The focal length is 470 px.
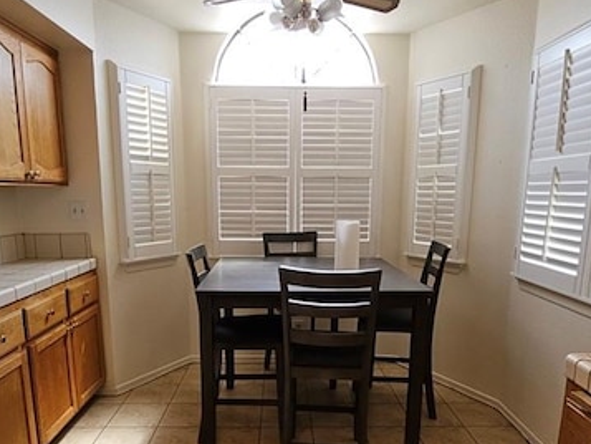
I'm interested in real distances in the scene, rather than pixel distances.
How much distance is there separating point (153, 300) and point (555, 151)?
2.58 m

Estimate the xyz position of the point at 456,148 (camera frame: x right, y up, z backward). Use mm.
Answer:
(1032, 448, -3103)

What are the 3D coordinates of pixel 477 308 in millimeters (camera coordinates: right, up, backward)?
(1159, -570, -2929)

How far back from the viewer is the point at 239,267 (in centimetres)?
275

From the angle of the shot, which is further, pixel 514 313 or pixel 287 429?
pixel 514 313

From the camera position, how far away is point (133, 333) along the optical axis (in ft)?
9.95

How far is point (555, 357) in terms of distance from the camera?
2216 millimetres

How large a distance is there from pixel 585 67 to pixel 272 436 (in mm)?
2346

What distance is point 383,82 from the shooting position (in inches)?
138

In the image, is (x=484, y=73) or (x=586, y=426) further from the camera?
(x=484, y=73)

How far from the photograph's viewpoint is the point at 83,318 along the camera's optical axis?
260cm

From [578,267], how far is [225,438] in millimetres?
1937

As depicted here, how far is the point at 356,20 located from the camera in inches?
128

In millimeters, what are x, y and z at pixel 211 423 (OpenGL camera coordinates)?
(-397, -952, -2071)

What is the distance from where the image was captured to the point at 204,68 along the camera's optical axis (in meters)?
3.48

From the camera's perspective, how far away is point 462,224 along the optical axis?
3047 mm

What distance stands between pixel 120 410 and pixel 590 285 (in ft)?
8.55

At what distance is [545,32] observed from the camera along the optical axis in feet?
8.36

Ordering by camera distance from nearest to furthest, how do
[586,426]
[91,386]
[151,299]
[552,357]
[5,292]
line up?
[586,426] → [5,292] → [552,357] → [91,386] → [151,299]

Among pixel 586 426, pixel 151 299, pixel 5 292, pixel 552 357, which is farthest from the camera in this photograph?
pixel 151 299

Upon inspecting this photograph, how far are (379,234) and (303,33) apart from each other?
1531 mm

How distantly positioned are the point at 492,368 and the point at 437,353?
0.47 meters

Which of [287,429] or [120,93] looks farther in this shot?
[120,93]
